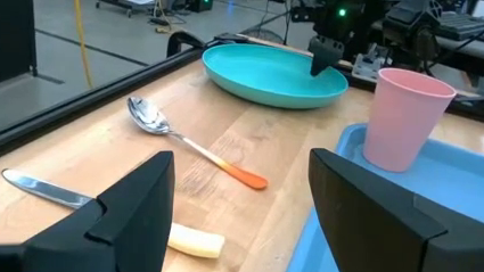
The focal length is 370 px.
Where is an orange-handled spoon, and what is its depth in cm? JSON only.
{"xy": [147, 115], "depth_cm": 45.1}
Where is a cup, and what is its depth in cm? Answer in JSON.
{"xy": [412, 97], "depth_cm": 39.7}
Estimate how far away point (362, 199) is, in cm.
7.6
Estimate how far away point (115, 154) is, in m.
0.390
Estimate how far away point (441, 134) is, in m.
0.573
